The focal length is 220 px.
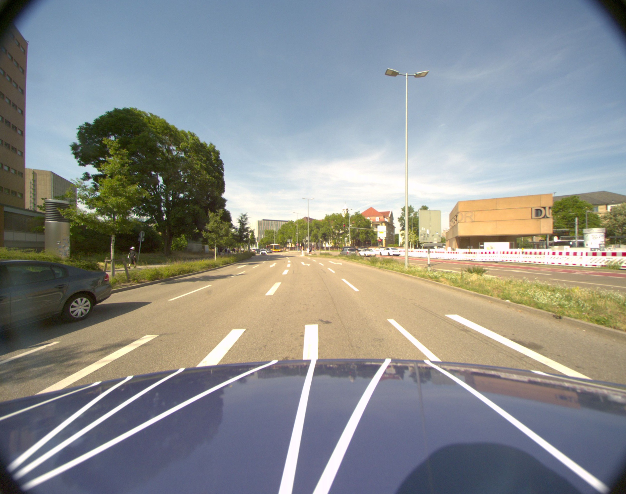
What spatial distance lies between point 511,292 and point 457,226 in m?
28.7

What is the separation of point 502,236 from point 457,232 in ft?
17.7

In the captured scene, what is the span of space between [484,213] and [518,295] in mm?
28105

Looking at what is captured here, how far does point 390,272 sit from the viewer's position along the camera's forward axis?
40.8ft

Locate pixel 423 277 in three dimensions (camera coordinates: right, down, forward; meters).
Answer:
(4.83, 1.26, 9.68)

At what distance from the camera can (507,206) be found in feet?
89.5

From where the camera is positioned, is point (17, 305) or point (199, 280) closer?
point (17, 305)

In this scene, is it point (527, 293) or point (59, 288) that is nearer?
point (59, 288)

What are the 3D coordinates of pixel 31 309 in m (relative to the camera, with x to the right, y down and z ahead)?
(-5.31, 1.13, 4.14)

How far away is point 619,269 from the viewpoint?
12.1 metres

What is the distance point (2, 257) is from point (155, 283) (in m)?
6.90

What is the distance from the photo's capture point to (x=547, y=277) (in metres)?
11.0

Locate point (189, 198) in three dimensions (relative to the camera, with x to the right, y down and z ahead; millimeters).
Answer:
(-16108, -6606, 28364)

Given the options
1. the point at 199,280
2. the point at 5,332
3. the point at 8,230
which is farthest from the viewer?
the point at 8,230

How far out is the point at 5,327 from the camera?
3.76 metres

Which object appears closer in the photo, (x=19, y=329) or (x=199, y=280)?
(x=19, y=329)

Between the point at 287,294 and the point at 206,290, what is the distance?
3869 millimetres

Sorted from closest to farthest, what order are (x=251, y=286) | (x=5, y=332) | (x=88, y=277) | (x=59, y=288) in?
(x=5, y=332) < (x=59, y=288) < (x=88, y=277) < (x=251, y=286)

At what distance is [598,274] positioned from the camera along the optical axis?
11.6 meters

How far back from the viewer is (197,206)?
30.8m

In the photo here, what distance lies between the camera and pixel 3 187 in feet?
112

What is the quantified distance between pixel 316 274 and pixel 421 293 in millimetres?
7103

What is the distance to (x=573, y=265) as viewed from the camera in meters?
14.2
